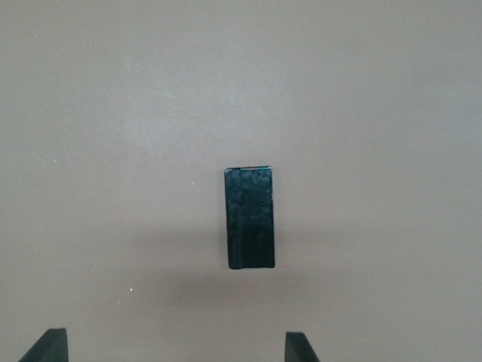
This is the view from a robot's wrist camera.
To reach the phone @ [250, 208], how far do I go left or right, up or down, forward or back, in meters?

0.084 m right, 0.009 m up, 0.400 m forward.

